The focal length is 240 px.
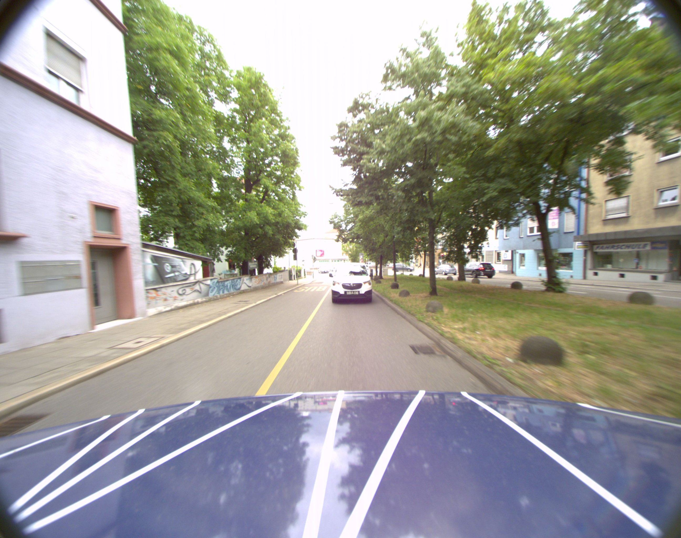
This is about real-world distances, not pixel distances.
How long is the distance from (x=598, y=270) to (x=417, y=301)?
59.5 feet

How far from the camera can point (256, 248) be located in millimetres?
22341

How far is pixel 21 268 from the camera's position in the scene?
4876 mm

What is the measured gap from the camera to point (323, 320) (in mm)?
7601

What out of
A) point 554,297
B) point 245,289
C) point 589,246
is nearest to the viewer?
point 554,297

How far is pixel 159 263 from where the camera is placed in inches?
354

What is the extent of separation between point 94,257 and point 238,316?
434 cm

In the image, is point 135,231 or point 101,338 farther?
point 135,231

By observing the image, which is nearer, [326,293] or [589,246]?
[326,293]

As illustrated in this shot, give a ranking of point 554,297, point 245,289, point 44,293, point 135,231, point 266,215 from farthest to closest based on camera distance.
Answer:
point 245,289 → point 266,215 → point 554,297 → point 135,231 → point 44,293

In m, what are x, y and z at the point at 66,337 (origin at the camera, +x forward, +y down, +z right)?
(5.62, 1.55, -6.48)

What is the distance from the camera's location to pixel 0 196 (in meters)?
4.61

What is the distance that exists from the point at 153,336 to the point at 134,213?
4072 mm

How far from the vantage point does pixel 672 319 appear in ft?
16.4

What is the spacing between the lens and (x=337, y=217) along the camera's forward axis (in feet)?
77.5

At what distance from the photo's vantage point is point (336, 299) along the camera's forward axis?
9938mm

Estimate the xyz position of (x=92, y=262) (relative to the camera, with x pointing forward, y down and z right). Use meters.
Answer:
(6.63, -0.25, -6.92)

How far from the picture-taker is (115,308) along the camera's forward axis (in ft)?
23.5

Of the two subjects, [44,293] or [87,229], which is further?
[87,229]

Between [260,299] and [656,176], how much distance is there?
24034 millimetres

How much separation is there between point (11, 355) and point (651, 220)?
27.2 m

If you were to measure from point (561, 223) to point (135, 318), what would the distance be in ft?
93.6

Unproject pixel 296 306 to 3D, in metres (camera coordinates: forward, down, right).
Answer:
(10.87, 1.56, -2.07)
